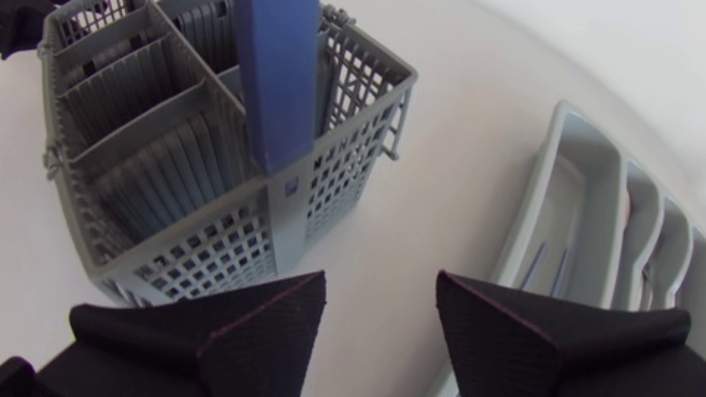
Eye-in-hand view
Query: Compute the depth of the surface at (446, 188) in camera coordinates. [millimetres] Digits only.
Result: 261
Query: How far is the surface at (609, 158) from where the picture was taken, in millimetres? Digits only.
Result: 254
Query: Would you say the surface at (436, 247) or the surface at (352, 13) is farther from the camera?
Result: surface at (352, 13)
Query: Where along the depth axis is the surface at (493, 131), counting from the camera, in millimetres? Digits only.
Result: 306
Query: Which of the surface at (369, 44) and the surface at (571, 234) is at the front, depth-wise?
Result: surface at (369, 44)
